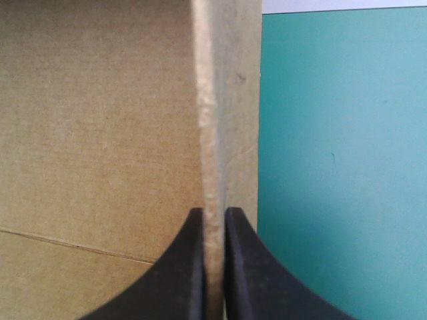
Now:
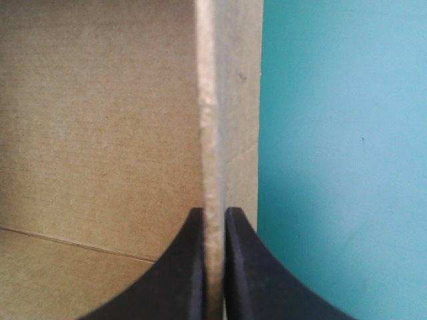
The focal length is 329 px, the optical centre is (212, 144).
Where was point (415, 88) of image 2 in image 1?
[371, 105]
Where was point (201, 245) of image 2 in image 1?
on the gripper
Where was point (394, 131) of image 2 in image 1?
[356, 144]
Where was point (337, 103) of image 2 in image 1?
[305, 124]
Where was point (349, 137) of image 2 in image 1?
[317, 154]
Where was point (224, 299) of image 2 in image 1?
on the gripper
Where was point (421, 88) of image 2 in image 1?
[377, 104]
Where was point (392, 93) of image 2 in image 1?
[352, 111]
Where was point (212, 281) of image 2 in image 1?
moved
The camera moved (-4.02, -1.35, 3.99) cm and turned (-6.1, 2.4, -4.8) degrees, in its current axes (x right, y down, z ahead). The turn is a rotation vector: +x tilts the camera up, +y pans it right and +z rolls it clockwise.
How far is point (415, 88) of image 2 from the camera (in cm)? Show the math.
In image 1: (371, 105)
Lens distortion: small
With the camera's turn undone = (371, 105) rotated by (6.1, -2.4, 4.8) degrees = (361, 83)
Disparity in x = 361 - 415 = -54 px
Pixels from centre = 361 - 212 = 149 px
Depth = (focal length × move right - pixels from centre × move ahead) / disparity = (329 × (-4.02) - 149 × 3.99) / (-54) = (-1322.58 - 594.51) / (-54) = -1917.09 / (-54) = 35.5 cm
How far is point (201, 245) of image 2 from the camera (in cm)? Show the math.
In image 1: it moves with the camera, so can't triangulate
Depth ≈ 9.2 cm
